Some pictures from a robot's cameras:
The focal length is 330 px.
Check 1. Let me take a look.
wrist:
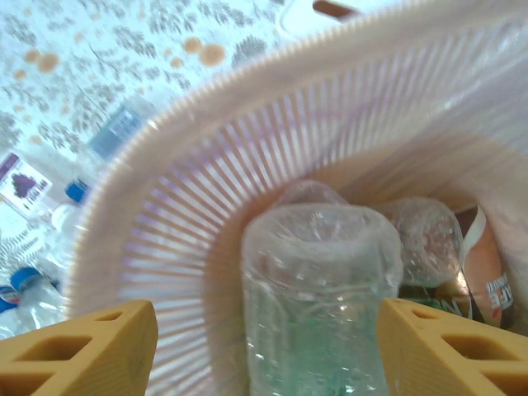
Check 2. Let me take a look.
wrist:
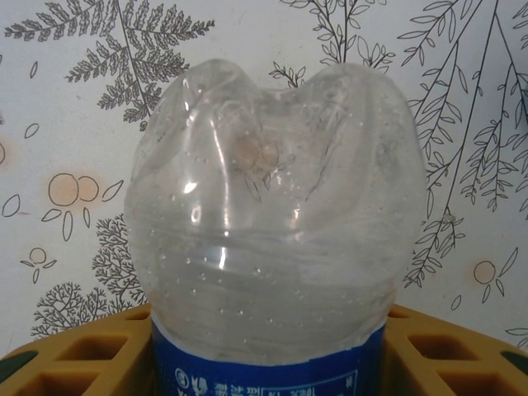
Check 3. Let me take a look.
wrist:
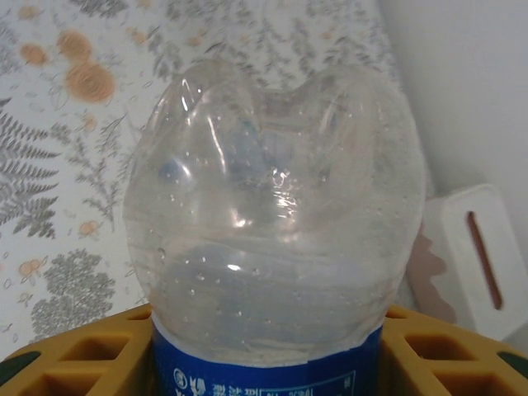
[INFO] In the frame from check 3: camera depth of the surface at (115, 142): 344 millimetres
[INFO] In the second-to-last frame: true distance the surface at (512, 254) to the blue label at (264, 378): 107 millimetres
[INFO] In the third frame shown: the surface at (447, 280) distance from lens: 406 millimetres
